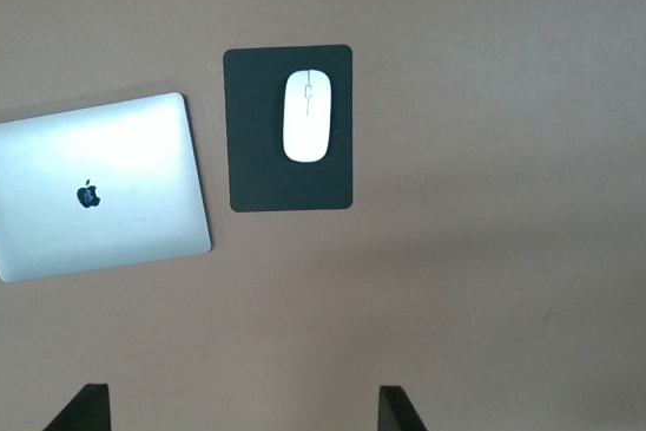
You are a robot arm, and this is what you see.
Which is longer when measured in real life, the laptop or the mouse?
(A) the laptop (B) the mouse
A
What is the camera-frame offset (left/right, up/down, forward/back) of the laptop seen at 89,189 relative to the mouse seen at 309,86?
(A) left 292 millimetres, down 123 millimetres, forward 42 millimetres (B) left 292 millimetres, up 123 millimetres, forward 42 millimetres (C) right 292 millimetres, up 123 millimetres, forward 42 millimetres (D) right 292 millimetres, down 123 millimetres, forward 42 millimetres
A
